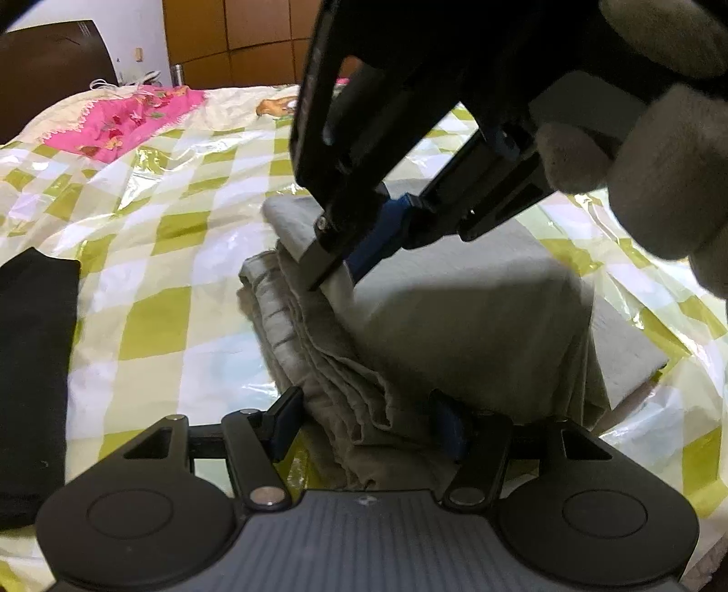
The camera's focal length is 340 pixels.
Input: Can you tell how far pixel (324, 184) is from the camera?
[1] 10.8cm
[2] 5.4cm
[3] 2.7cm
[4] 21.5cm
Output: [1]
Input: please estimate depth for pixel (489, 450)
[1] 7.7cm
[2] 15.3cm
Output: [1]
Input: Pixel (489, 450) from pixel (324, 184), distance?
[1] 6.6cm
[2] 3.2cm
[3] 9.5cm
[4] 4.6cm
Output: [3]
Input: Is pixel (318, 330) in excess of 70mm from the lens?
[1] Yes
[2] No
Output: [1]
